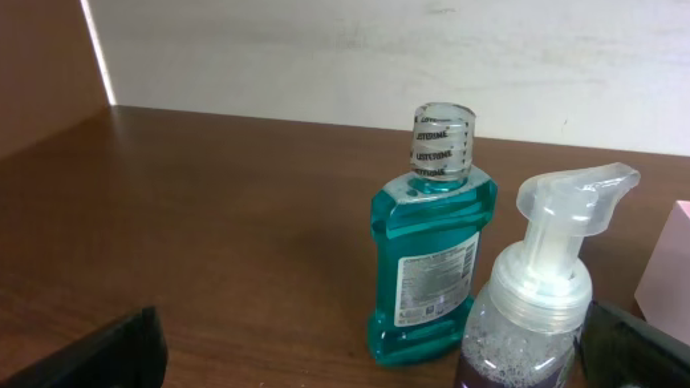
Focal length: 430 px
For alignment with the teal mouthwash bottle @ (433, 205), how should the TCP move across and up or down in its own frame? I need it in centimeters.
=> right by 3.0cm, down by 4.2cm
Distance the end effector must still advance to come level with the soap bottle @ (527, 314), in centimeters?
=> 6.0cm
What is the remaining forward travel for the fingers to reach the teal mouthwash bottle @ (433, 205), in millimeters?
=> 125mm
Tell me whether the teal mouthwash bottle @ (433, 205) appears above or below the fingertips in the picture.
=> above
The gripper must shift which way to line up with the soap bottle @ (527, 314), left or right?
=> right
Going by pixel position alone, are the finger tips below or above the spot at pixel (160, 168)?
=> below
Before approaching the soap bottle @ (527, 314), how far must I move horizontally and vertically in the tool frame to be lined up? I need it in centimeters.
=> right by 6.1cm, down by 5.5cm
